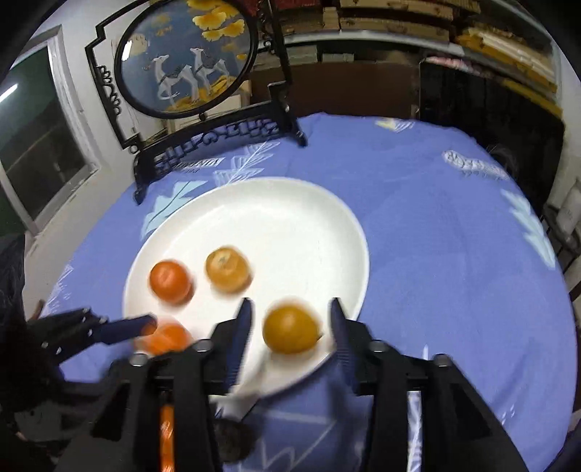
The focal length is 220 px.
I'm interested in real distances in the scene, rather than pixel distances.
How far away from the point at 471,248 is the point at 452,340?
116 millimetres

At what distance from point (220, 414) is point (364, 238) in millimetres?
197

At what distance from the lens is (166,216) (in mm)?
335

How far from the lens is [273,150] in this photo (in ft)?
1.428

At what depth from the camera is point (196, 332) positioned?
18.7 cm

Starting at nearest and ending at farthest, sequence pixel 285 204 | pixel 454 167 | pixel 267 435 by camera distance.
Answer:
1. pixel 267 435
2. pixel 285 204
3. pixel 454 167

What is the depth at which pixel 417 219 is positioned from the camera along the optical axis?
0.788ft

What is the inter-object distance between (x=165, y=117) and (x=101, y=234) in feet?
0.938

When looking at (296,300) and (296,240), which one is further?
(296,240)

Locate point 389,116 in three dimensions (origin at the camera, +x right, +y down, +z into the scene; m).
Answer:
(0.487, -0.657, 0.901)

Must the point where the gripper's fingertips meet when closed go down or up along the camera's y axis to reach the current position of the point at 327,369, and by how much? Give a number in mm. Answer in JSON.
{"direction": "down", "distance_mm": 61}

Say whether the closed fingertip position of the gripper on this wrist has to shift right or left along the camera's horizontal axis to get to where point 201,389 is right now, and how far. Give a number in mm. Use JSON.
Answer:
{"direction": "left", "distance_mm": 29}

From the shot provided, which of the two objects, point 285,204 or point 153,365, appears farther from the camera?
point 285,204

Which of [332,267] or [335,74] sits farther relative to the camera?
[335,74]

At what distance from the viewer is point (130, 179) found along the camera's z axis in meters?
1.110

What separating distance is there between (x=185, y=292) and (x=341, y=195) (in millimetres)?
229

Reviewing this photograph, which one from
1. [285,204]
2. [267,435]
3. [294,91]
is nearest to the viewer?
[267,435]

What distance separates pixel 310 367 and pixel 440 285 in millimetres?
149

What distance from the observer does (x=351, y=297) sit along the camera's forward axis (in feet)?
0.541

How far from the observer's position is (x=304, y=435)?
0.404ft

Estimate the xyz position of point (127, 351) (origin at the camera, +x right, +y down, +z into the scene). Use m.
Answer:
(-0.185, 0.118, 0.180)

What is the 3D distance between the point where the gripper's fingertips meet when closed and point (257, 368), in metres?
0.069

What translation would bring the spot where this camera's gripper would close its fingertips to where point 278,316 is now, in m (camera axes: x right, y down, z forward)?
(-0.010, 0.007, 0.007)

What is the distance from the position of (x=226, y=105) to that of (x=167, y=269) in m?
1.204

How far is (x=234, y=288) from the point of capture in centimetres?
20.0

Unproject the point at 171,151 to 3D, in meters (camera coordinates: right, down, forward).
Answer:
(-0.275, -0.218, 0.421)

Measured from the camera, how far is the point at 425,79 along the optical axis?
0.643 metres
